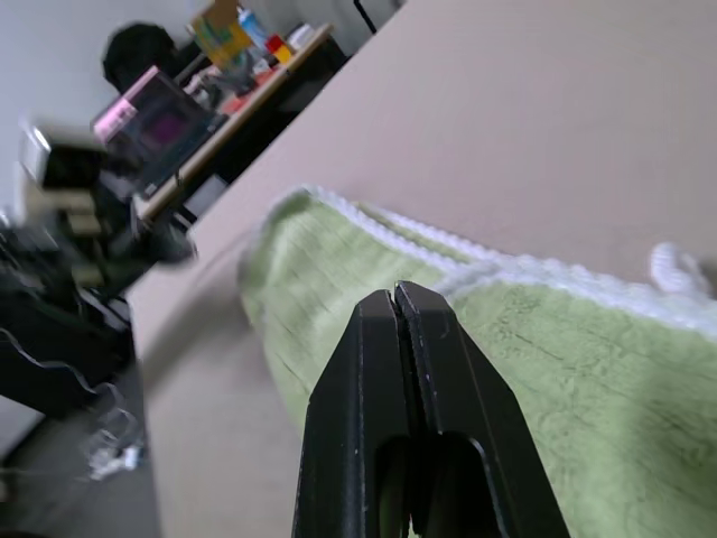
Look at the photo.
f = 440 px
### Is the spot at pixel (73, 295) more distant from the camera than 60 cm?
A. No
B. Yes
A. No

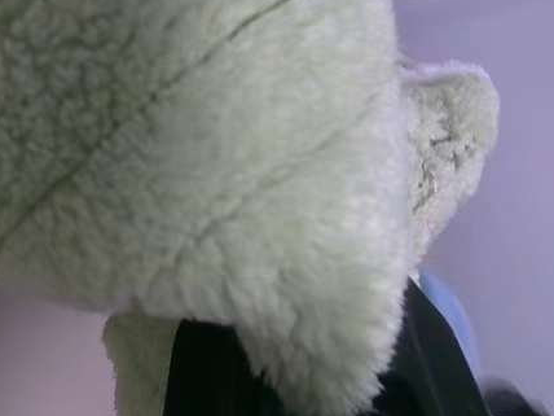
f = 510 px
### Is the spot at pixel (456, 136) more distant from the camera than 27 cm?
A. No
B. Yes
A. No

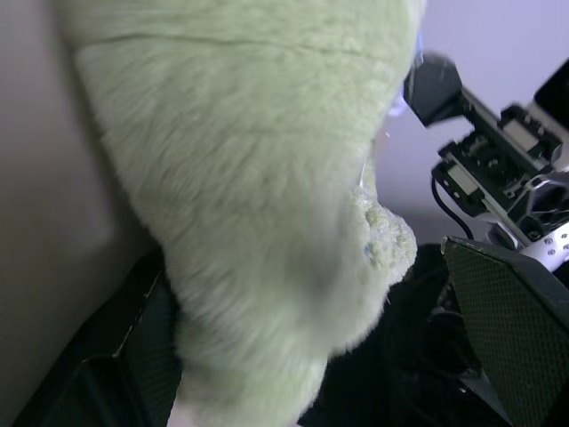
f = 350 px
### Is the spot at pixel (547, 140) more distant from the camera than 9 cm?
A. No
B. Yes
B. Yes

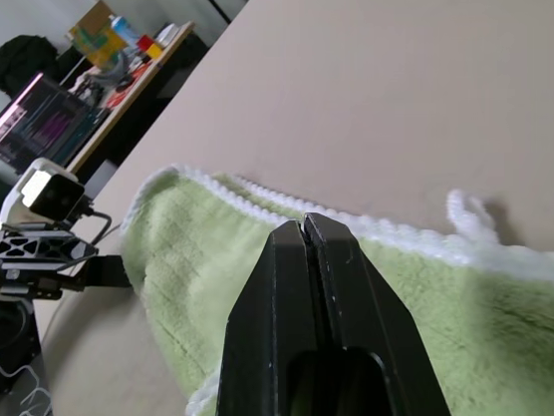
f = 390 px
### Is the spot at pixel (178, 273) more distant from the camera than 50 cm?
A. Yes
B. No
B. No

